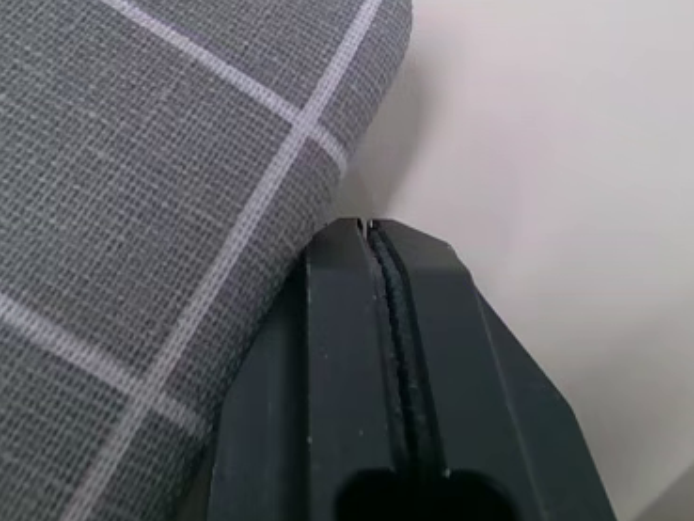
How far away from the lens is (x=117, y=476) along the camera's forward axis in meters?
0.068

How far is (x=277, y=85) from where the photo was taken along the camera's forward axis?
3.31 inches

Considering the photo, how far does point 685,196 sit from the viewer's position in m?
0.123

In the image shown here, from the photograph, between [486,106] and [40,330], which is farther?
[486,106]

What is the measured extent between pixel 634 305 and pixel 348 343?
6.2cm

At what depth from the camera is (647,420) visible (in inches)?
4.22

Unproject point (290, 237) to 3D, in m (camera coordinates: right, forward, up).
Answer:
(-0.006, 0.080, 0.003)

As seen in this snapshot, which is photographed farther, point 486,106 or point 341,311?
point 486,106

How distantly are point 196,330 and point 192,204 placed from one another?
0.013 meters

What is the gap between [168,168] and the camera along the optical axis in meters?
0.076

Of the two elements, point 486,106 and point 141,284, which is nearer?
point 141,284

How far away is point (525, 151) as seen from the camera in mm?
116

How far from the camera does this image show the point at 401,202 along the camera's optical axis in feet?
0.347

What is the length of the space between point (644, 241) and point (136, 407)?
0.083 m

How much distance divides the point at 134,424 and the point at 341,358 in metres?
0.020

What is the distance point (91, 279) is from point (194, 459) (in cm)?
2.1

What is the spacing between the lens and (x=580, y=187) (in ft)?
0.384

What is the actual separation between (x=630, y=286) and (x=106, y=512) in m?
0.081

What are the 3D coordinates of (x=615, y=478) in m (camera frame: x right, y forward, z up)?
(0.035, 0.103, -0.028)

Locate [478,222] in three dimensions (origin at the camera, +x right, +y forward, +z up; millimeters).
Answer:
(19, 109, 6)

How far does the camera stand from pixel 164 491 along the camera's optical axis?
7.2 centimetres
